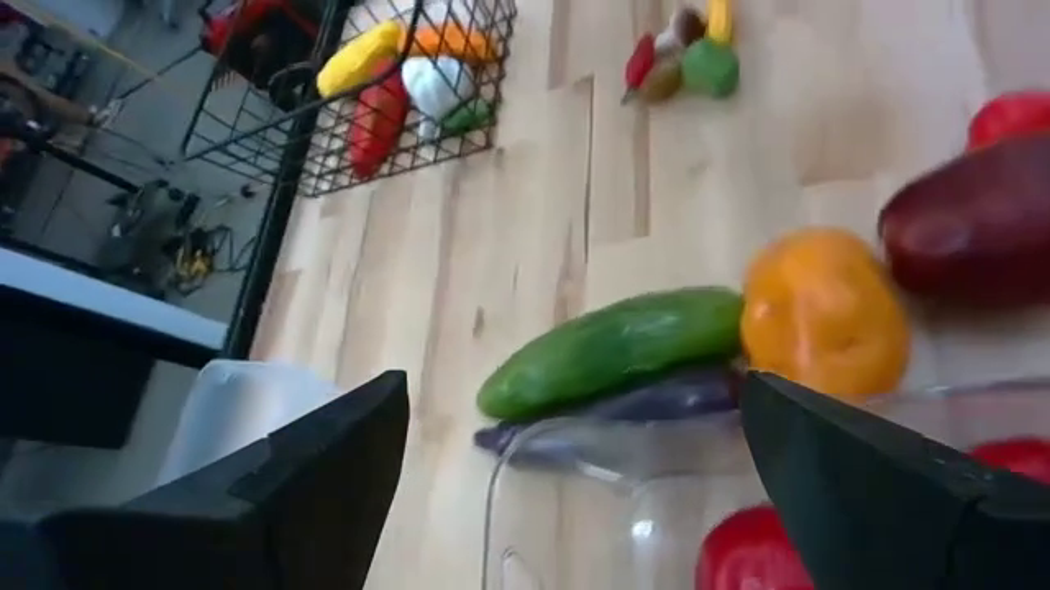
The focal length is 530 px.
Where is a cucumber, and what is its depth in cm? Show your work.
Position in the image: (658, 330)
Opposite edges: (596, 310), (620, 384)
Apparent size = √((620 - 596)² + (384 - 310)²) = 78 px
Real size ≈ 4.3 cm
Depth = focal length × real size / apparent size = 530 × 4.3 / 78 = 29.2 cm
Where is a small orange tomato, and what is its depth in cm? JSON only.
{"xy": [826, 322], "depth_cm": 21.0}
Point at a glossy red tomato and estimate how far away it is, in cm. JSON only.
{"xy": [1019, 453], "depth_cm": 16.5}
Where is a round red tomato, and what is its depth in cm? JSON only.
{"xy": [748, 559], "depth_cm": 19.6}
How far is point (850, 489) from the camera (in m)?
0.075
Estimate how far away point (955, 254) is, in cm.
20.4
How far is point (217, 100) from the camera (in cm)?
324.9
